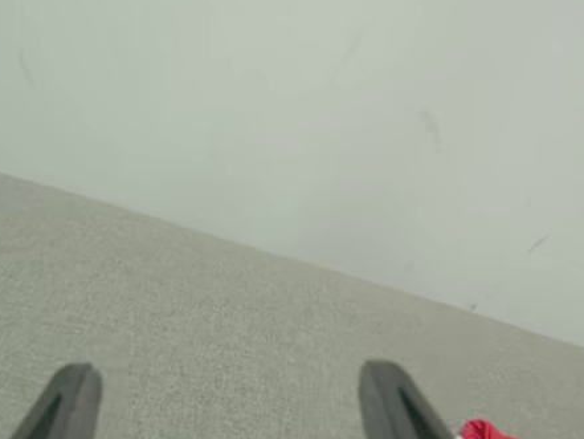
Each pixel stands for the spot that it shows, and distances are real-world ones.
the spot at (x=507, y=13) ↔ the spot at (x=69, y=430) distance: 0.682 m
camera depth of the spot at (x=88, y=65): 0.692 m
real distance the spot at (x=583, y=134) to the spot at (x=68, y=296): 0.585 m
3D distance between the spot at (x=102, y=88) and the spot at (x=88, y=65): 0.026 m
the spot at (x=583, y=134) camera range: 0.718 m
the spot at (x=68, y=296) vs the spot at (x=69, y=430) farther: The spot at (x=68, y=296)
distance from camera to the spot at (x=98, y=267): 0.359 m
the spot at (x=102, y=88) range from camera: 0.698 m
